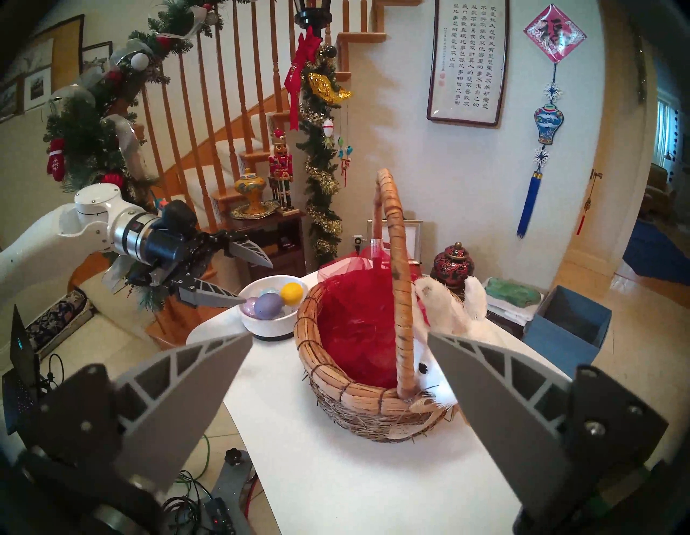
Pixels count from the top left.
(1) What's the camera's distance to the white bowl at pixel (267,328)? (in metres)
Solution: Estimated at 0.427 metres.
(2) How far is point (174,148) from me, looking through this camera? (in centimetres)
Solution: That's 113.2 centimetres.
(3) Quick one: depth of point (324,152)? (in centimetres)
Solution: 128.9 centimetres, roughly.
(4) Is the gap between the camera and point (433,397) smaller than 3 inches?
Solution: No
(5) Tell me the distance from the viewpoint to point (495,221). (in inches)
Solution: 53.2 inches from the camera.
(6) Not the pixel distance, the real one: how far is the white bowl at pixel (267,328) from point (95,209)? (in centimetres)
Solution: About 32.6 centimetres, straight-line.
